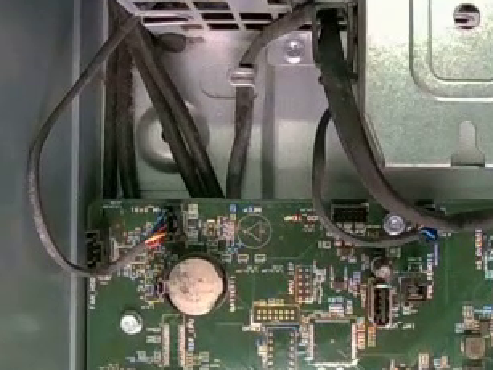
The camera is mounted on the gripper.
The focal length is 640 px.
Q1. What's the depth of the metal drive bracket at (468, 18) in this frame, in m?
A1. about 0.151 m

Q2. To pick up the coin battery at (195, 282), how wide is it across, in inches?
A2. about 0.8 in

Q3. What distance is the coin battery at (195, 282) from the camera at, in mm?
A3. about 222 mm

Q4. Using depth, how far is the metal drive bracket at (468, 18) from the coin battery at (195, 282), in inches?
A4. about 5.1 in

